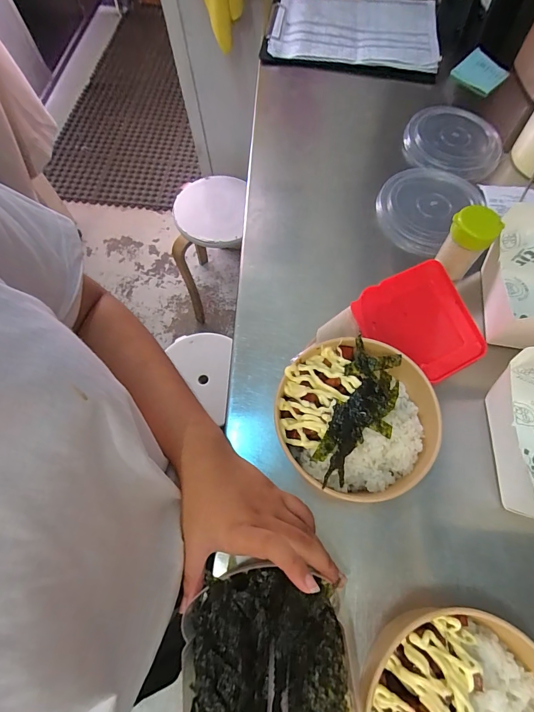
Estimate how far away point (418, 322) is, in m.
0.382
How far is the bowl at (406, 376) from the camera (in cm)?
32.4
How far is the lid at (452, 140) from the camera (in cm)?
53.0
